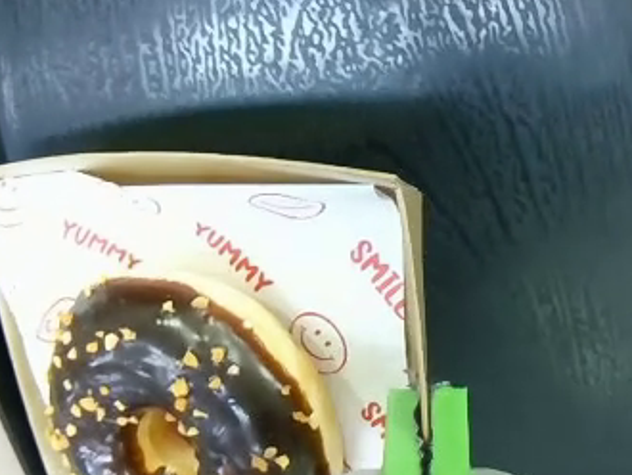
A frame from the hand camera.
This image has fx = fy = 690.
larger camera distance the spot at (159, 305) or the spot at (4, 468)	The spot at (4, 468).
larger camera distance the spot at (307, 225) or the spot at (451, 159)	The spot at (451, 159).
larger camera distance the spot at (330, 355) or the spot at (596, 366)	The spot at (596, 366).
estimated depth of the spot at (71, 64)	192 mm.
